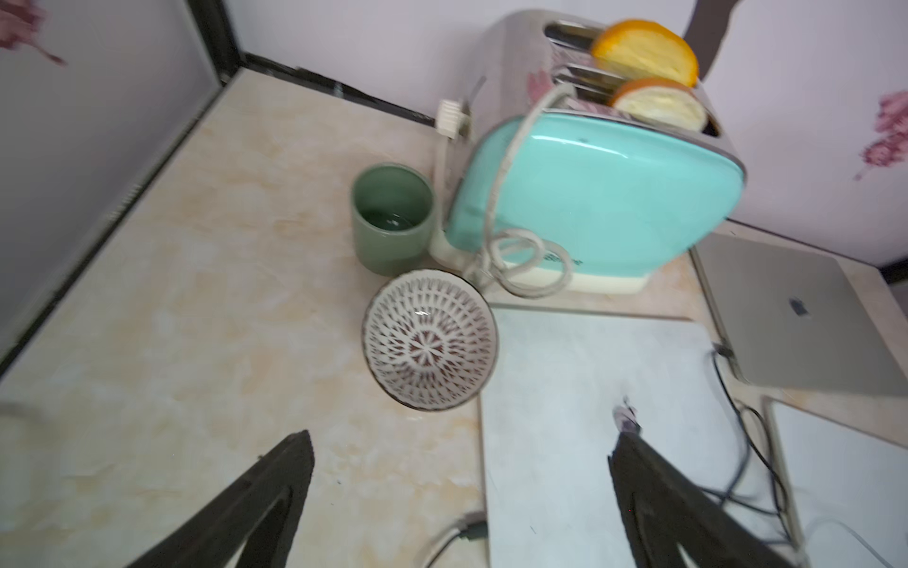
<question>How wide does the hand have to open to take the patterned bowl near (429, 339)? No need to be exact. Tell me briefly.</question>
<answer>The patterned bowl near (429, 339) has a width of 4in.</answer>
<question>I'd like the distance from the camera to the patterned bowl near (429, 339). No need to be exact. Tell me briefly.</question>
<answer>The camera depth at the patterned bowl near (429, 339) is 12in.</answer>
